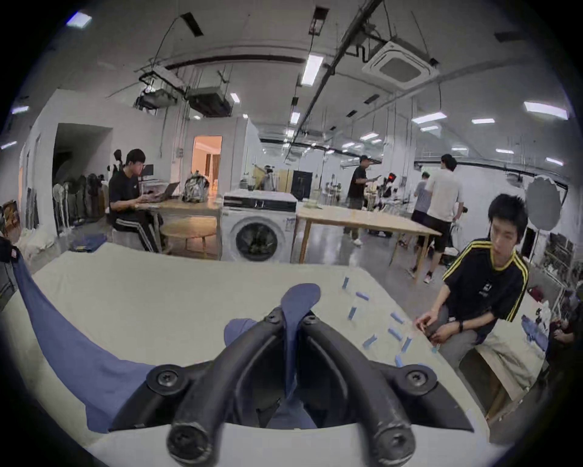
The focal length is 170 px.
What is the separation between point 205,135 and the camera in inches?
201.06

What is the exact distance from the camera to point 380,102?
5.324m

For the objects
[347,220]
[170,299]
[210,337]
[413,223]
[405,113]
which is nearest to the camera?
[210,337]

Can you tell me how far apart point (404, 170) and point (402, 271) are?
491.9cm

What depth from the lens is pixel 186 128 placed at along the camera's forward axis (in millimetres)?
4762

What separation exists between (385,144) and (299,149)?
3.851 meters

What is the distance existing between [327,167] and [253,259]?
7348 millimetres

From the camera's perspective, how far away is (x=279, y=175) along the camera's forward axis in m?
7.514

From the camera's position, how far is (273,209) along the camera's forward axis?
1315 mm

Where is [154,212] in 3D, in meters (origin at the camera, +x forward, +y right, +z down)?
(1.464, -1.475, -0.228)

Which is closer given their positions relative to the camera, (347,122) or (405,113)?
(405,113)

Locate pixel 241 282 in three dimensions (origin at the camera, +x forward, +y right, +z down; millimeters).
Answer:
(719, -218, 214)

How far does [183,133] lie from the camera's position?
4.706 m

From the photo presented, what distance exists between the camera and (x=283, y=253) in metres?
1.457

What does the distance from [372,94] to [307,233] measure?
7.412m

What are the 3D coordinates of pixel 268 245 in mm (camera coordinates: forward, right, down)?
(1462, -193, 99)

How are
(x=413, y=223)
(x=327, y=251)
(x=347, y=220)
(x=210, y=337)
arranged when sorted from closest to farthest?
(x=210, y=337)
(x=347, y=220)
(x=413, y=223)
(x=327, y=251)

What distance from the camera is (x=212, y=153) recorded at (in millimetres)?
5841

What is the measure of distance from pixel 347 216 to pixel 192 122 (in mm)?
6588

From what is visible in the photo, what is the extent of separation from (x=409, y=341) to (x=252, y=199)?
1264 mm

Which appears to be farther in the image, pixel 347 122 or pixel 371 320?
pixel 347 122

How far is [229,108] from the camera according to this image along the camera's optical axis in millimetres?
4800
